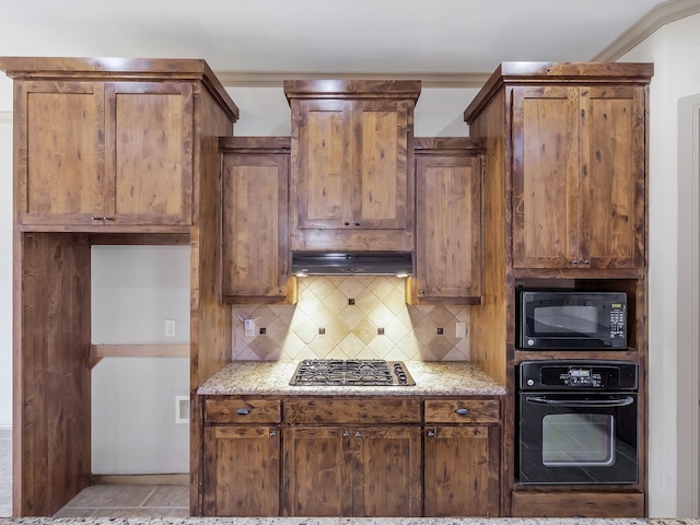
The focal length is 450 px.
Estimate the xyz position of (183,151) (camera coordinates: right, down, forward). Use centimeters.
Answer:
(-87, -58, 235)

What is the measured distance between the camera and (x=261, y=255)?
2760mm

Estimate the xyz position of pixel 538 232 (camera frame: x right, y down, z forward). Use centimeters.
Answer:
(98, -16, 233)

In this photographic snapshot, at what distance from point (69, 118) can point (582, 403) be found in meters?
3.04

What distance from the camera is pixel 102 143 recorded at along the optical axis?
2352mm

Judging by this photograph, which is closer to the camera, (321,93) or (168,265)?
(321,93)

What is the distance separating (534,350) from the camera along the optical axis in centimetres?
237

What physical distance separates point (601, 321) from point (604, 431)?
574mm

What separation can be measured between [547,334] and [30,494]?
9.39 ft

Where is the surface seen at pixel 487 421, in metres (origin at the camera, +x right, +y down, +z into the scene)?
(0.72, 0.84, 2.38)

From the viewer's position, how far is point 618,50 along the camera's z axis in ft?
8.79

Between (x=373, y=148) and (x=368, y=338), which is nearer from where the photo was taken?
(x=373, y=148)

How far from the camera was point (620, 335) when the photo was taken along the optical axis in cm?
235

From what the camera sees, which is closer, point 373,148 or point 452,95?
point 373,148

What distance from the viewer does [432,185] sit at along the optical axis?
2.73 m

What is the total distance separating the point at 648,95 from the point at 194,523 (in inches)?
108

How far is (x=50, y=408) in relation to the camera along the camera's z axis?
258 cm

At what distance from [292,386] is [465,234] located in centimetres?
135

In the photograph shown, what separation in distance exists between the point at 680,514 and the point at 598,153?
73.4 inches

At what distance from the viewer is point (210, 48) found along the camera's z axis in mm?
2777

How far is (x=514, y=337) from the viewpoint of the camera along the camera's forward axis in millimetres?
2385
